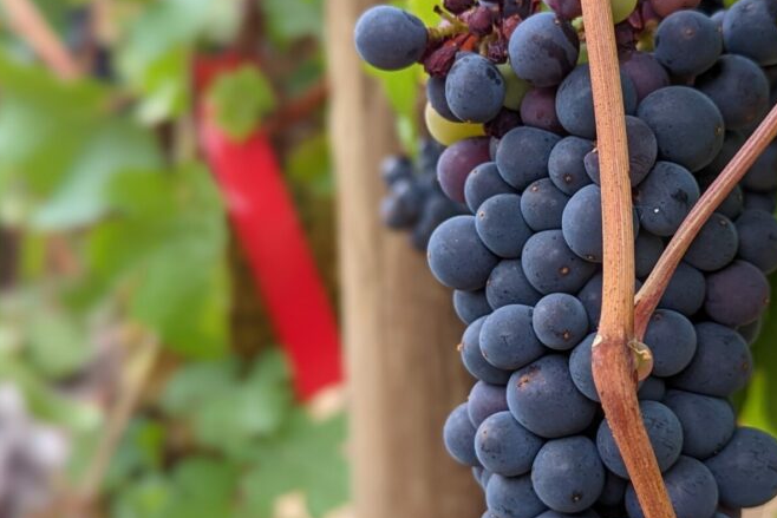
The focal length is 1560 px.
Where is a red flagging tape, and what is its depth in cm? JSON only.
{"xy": [272, 243], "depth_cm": 67.8}
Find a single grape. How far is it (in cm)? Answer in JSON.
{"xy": [684, 124], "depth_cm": 29.8}
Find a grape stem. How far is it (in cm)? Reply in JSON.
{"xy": [720, 189], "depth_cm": 29.2}
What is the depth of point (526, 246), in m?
0.300
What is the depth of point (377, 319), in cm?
48.9
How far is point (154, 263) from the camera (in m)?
0.715
